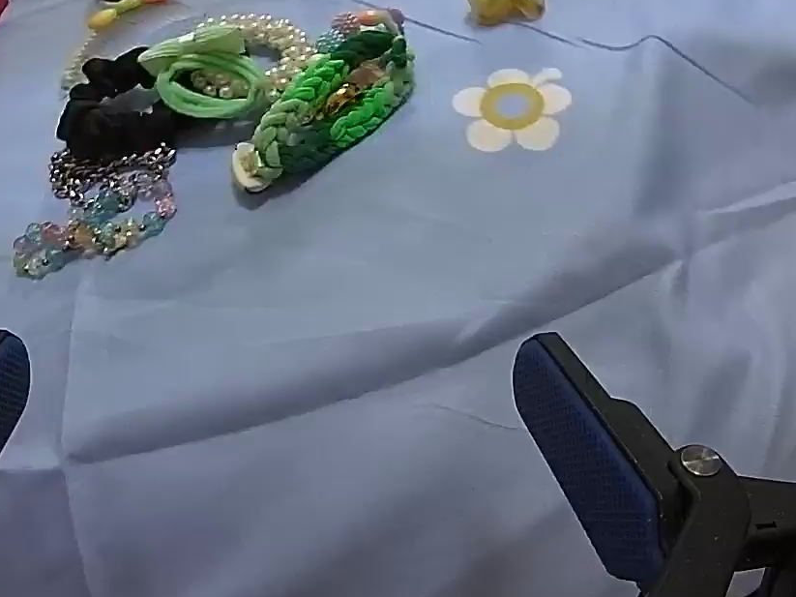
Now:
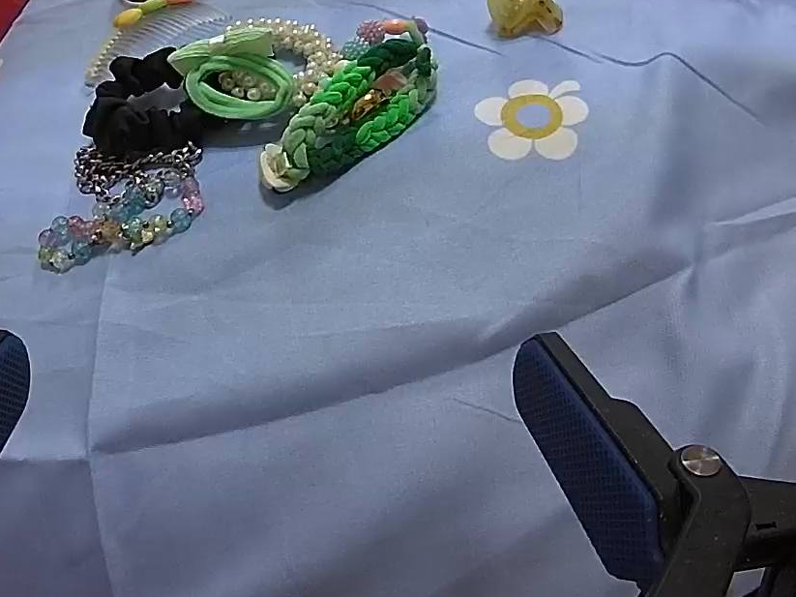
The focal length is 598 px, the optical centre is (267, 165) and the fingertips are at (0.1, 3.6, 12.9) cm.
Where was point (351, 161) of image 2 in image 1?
[326, 158]
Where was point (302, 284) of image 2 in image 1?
[274, 288]
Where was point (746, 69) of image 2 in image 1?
[735, 50]
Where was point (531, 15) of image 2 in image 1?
[511, 2]
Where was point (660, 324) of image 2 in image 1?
[648, 320]
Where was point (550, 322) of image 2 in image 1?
[535, 321]
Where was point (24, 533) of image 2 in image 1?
out of view
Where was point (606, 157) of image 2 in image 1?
[590, 146]
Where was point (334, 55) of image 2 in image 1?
[308, 49]
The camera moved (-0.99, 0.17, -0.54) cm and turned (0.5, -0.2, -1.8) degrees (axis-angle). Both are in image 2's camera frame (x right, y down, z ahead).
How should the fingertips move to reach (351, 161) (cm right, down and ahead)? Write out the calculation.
Same point in image 1: (326, 158)
Lens distortion: small
Without the rotation = (326, 158) rotated by (-0.5, 0.2, 1.8) degrees = (328, 165)
Disparity in x = 328 − 351 = -23 px
Pixels from centre = 328 − 267 = 61 px
Depth = (focal length × move right − pixels from centre × move ahead) ÷ disparity = (598 × (-0.99) − 61 × (-0.54)) ÷ (-23) = (-592.02 − (-32.94)) ÷ (-23) = -559.08 ÷ (-23) = 24.3 cm
Right of the camera = (x − centre x) × depth ÷ focal length = (351 − 267) × 24.3 ÷ 598 = 3.4 cm
Down from the camera = (y − centre y) × depth ÷ focal length = (161 − 165) × 24.3 ÷ 598 = -0.2 cm
From the fingertips = (right, down, depth) − fingertips = (3.4, -0.2, 24.3) − (0.1, 3.6, 12.9) = (3.3, -3.8, 11.4) cm
Between the fingers? no
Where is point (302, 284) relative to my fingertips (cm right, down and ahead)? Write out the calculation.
Same point in image 1: (274, 288)
Lens distortion: small
Without the rotation = (274, 288) rotated by (-0.5, 0.2, 1.8) degrees = (272, 294)
Disparity in x = 272 − 302 = -30 px
Pixels from centre = 272 − 267 = 5 px
Depth = (focal length × move right − pixels from centre × move ahead) ÷ disparity = (598 × (-0.99) − 5 × (-0.54)) ÷ (-30) = (-592.02 − (-2.7)) ÷ (-30) = -589.32 ÷ (-30) = 19.6 cm
Right of the camera = (x − centre x) × depth ÷ focal length = (302 − 267) × 19.6 ÷ 598 = 1.1 cm
Down from the camera = (y − centre y) × depth ÷ focal length = (284 − 165) × 19.6 ÷ 598 = 3.9 cm
From the fingertips = (right, down, depth) − fingertips = (1.1, 3.9, 19.6) − (0.1, 3.6, 12.9) = (1.0, 0.3, 6.7) cm
Between the fingers? no
